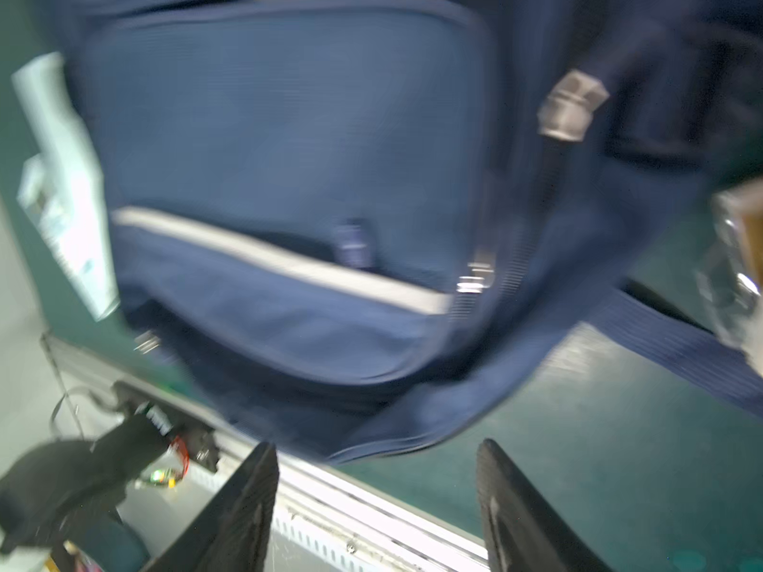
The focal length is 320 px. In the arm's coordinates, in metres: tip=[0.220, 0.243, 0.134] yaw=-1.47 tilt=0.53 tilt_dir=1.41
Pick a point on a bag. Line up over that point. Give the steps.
Bag: at (394, 181)
Going straight down, the gripper lands at: (434, 356)
Error right in the picture ≈ -0.020 m
Error up in the picture ≈ 0.070 m
Picture right, in the arm's axes = (cos(yaw), sin(yaw)) = (cos(-1.47), sin(-1.47)) = (0.101, -0.995)
Picture up, in the arm's axes = (-sin(yaw), cos(yaw)) = (0.995, 0.101)
Move = error right × picture right + error up × picture up = -0.020 × (0.101, -0.995) + 0.070 × (0.995, 0.101) = (0.068, 0.027) m
Target = tip + move = (0.220, 0.243) + (0.068, 0.027) = (0.288, 0.270) m
Length of the move = √(0.068² + 0.027²) = 0.073 m
Lined up before the move (within 0.02 m)? 0.073 ≥ 0.02, so no
